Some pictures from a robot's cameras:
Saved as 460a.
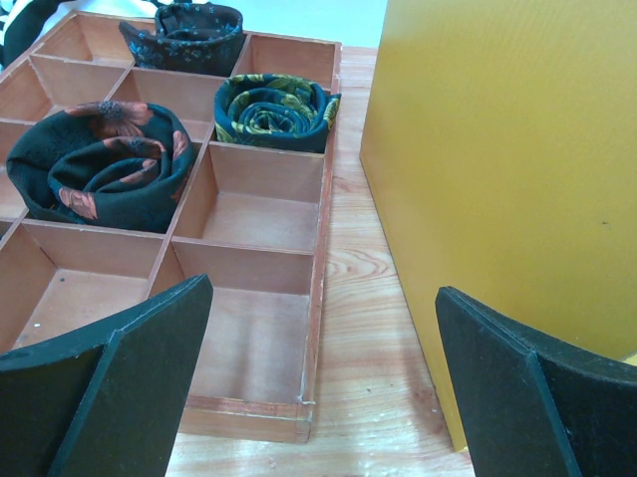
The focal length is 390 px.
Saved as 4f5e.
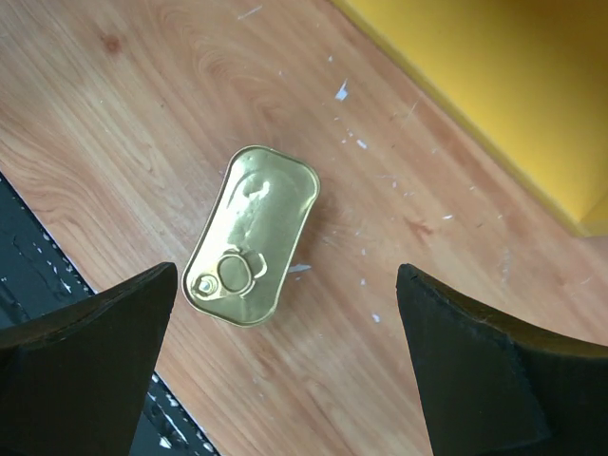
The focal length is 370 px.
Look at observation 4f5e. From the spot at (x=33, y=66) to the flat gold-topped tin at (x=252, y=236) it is 8.4 in.
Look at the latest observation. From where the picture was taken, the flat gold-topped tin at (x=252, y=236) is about 8.3 in away.
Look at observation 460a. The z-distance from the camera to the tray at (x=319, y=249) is 8.7 in.
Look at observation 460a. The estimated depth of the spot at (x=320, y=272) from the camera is 8.4 in.
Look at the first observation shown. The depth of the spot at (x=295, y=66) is 15.3 in.
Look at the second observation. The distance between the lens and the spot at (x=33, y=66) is 10.4 in.
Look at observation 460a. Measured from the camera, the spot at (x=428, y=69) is 7.8 in away.
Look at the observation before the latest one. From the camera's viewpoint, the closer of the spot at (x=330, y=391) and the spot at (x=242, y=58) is the spot at (x=330, y=391).
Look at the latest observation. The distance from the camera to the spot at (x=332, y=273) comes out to 10.2 in.
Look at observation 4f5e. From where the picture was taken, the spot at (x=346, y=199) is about 10.5 in away.
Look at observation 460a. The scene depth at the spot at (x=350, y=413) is 8.3 in.
